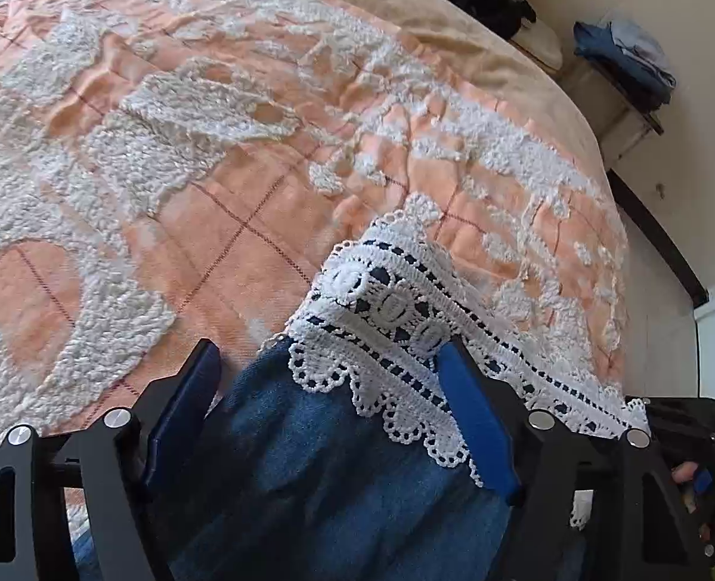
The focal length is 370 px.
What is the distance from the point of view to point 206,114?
0.481ft

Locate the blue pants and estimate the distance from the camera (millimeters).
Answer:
[328, 500], 95 millimeters

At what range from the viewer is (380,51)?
0.721 feet

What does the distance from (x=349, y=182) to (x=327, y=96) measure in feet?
0.203

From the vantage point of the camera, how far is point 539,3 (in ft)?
2.839

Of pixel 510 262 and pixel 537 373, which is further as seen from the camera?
pixel 510 262

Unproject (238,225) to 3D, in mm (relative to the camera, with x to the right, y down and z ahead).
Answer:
(-46, -25, 137)

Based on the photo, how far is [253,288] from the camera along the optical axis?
13.0 cm

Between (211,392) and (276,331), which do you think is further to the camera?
(276,331)

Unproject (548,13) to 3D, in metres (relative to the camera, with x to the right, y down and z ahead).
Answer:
(0.700, -0.930, 0.878)

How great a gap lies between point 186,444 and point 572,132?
0.378 metres

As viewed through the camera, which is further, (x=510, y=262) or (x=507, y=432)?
(x=510, y=262)

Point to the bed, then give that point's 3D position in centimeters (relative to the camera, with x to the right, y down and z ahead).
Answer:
[89, 172], at (-11.5, -4.9, 12.1)

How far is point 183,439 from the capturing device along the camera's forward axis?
0.257 feet

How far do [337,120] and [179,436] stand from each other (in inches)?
6.48

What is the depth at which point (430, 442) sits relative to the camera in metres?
0.111

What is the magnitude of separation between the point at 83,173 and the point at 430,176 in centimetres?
16.9

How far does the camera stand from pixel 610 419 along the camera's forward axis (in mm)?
128

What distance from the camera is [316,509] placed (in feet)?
0.304
